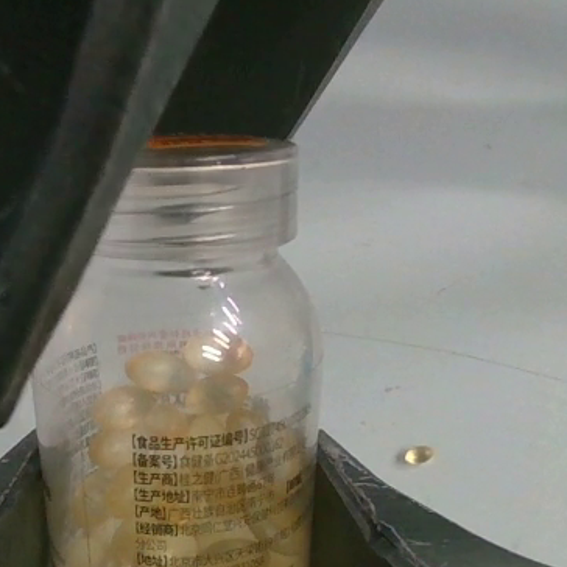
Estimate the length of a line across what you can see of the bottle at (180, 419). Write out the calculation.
True size: about 4.7 cm
Opposite edges: (36, 411), (317, 428)
Size in the image = sqrt((317 - 36)^2 + (428 - 411)^2) = 282 px
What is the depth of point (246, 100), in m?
0.132
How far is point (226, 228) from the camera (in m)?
0.097
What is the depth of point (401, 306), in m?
0.412
